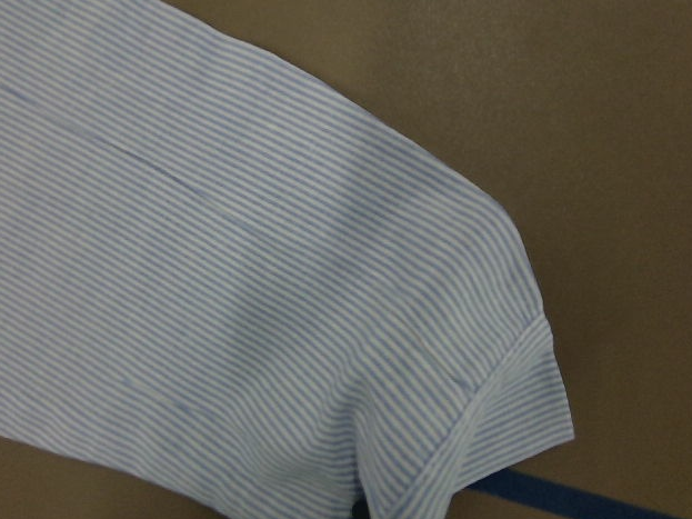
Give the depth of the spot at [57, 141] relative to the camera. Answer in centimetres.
~17.3 cm.
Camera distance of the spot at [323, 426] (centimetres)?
~15.8 cm.
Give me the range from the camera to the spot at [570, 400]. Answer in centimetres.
~16.2 cm.
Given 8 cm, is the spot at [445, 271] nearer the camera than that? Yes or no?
No.
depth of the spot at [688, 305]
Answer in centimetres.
~16.0 cm.
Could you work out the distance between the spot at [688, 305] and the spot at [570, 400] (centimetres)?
~4.7 cm.
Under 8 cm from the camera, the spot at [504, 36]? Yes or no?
No.
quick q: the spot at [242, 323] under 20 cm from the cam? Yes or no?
Yes.
